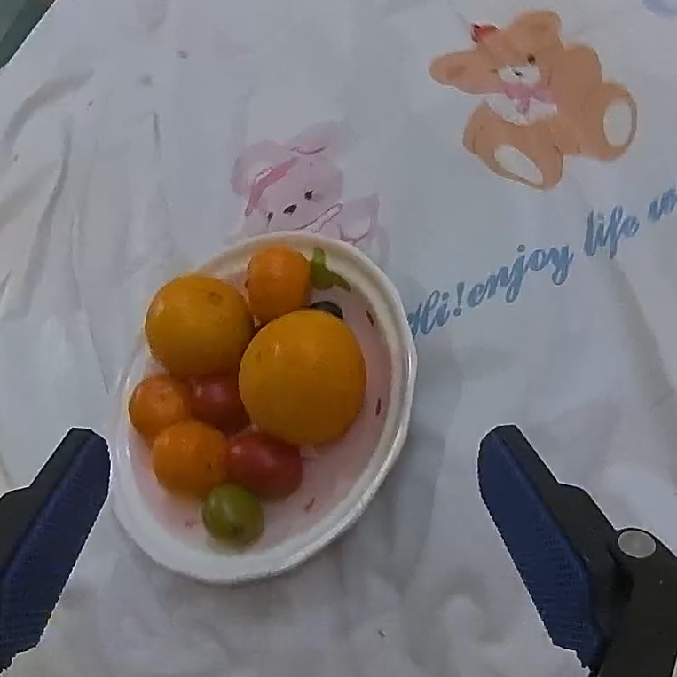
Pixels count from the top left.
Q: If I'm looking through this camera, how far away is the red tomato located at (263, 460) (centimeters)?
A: 25.3 cm
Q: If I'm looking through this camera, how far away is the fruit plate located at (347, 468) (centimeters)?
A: 24.7 cm
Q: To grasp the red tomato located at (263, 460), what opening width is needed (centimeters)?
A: 3.9 cm
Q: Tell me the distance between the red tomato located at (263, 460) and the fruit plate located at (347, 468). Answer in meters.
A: 0.040 m
